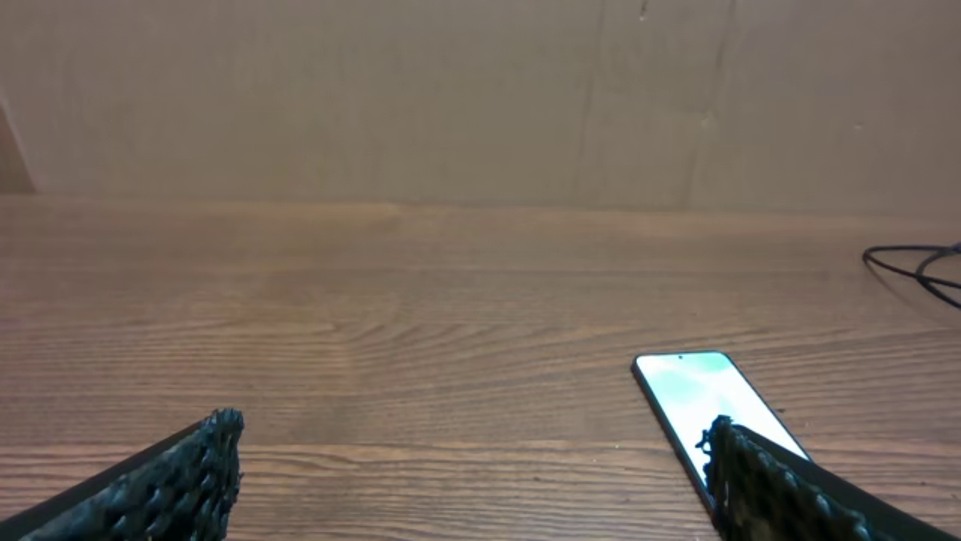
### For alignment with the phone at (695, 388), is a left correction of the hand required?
nope

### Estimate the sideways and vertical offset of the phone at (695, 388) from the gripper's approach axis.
right 14.9 cm / down 14.9 cm

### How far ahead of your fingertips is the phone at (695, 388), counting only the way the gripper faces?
19.7 cm

